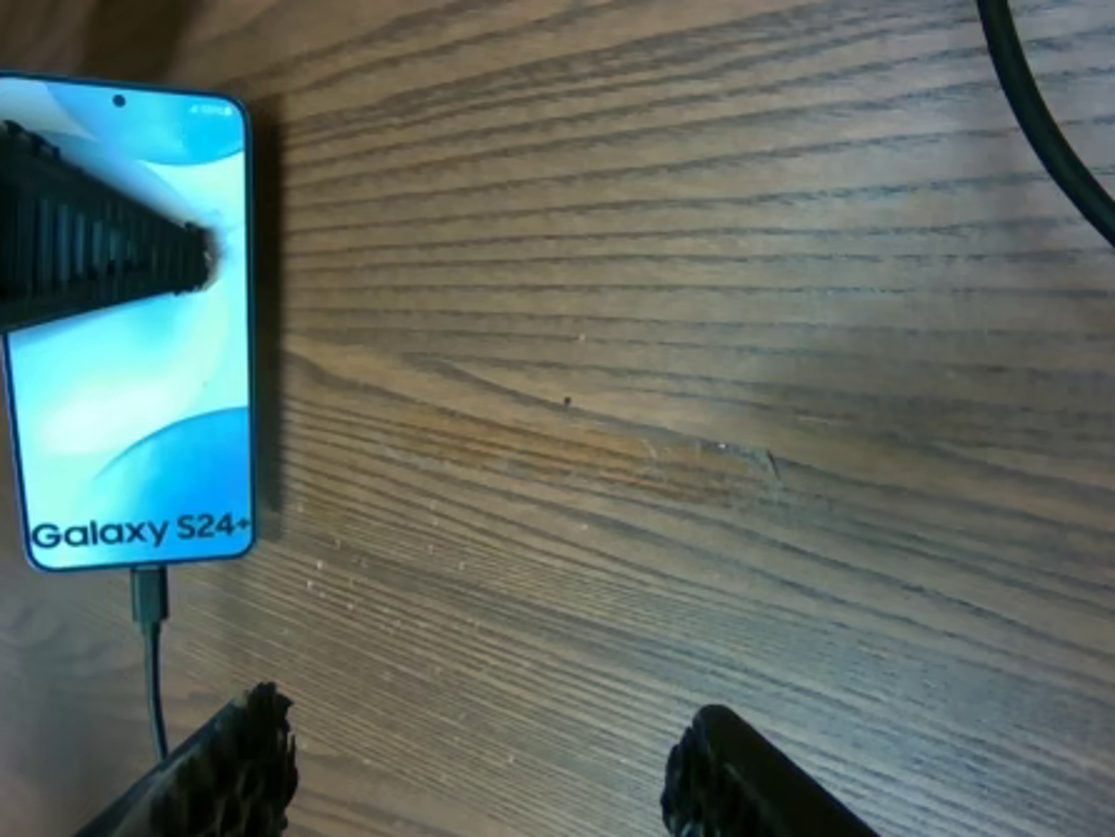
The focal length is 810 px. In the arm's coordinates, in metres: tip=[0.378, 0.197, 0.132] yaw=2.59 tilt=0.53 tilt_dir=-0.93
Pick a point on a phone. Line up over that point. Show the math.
Phone: at (126, 373)
Where the gripper would land: (759, 468)
Gap right in the picture ≈ -0.190 m
Gap up in the picture ≈ 0.017 m
Picture right, in the arm's axes = (cos(yaw), sin(yaw)) = (cos(2.59), sin(2.59)) = (-0.852, 0.524)
Picture up, in the arm's axes = (-sin(yaw), cos(yaw)) = (-0.524, -0.852)
Move = gap right × picture right + gap up × picture up = -0.190 × (-0.852, 0.524) + 0.017 × (-0.524, -0.852) = (0.153, -0.114) m
New position = tip + move = (0.378, 0.197) + (0.153, -0.114) = (0.531, 0.083) m
Distance to move = √(0.153² + (-0.114)²) = 0.191 m
Lined up before moving (within 0.02 m)? 0.191 ≥ 0.02, so no
